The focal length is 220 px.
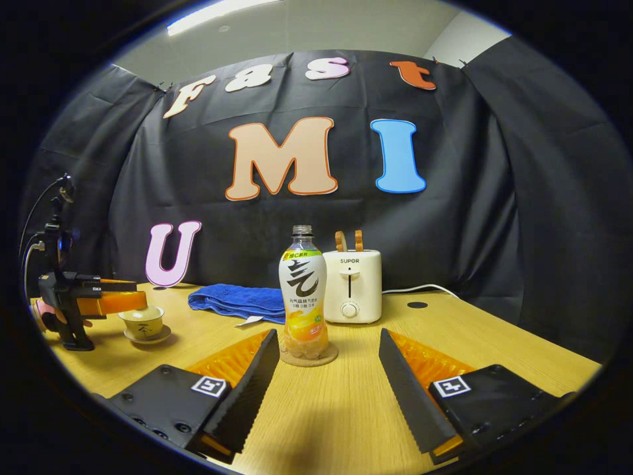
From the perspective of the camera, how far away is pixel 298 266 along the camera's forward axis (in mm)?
254

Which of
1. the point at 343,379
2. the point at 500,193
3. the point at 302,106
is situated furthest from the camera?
the point at 302,106

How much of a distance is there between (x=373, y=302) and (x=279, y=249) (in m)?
0.475

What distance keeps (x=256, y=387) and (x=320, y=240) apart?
0.657 metres

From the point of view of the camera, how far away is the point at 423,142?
646mm

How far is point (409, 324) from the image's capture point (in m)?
0.357

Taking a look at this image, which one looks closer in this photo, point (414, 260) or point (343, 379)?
point (343, 379)

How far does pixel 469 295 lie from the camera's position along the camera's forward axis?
0.565m

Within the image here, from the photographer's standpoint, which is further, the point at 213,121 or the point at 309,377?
the point at 213,121

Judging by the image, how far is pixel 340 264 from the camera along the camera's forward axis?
0.400m

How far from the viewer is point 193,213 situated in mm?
786

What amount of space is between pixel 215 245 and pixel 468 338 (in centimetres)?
86.3

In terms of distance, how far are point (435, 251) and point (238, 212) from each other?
2.368ft

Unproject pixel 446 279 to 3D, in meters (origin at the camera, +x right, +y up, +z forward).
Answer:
(0.425, -0.155, 0.588)

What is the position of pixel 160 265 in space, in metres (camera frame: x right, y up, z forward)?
(-0.706, -0.134, 0.755)

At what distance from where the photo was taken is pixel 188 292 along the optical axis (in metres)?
0.658

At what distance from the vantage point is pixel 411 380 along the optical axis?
0.221 feet

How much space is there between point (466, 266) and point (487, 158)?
0.490 meters

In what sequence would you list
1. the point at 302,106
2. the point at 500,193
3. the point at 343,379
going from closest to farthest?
the point at 343,379
the point at 500,193
the point at 302,106

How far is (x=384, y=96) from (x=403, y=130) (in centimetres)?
24.7

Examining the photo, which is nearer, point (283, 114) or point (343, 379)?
point (343, 379)

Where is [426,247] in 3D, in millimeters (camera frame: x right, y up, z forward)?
(349, -35, 606)

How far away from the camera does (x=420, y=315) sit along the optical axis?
39.7 centimetres
